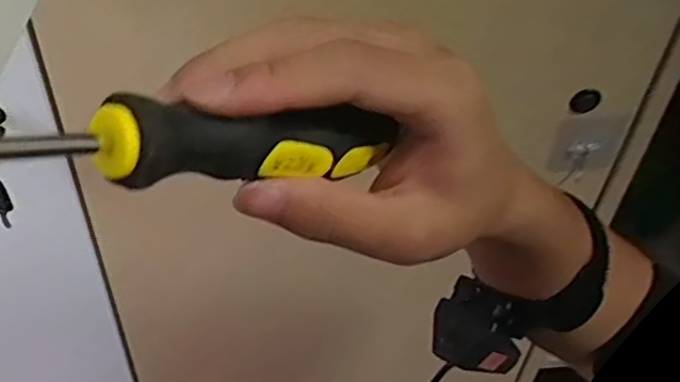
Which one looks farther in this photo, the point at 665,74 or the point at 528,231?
the point at 665,74

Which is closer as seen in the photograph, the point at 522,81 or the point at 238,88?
the point at 238,88

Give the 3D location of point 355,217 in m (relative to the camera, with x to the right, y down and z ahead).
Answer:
(0.005, 0.008, 0.217)

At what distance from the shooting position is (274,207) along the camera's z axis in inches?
8.21

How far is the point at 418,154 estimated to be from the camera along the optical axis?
21.7 cm

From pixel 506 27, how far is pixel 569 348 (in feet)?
0.731

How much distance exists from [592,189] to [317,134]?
0.440 meters

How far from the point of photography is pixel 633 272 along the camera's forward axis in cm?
41.3

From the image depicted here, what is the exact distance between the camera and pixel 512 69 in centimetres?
53.0

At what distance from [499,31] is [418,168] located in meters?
0.309

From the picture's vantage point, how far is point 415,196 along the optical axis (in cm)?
22.2

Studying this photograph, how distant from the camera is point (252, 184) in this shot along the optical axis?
0.204 metres

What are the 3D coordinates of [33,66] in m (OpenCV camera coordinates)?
(-0.200, -0.081, 0.456)

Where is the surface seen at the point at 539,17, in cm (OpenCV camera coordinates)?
(13.9, -12.0, 48.4)

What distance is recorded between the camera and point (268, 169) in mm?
202

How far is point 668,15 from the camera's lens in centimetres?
48.5

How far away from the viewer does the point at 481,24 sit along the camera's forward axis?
0.490m

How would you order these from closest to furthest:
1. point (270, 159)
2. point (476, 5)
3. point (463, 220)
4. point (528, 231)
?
point (270, 159) → point (463, 220) → point (528, 231) → point (476, 5)

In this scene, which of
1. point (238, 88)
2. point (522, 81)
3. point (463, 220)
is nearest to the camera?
point (238, 88)

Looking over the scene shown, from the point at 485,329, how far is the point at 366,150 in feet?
0.570

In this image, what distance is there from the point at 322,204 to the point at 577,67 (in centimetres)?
37.9

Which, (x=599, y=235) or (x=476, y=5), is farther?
(x=476, y=5)

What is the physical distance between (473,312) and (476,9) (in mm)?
219
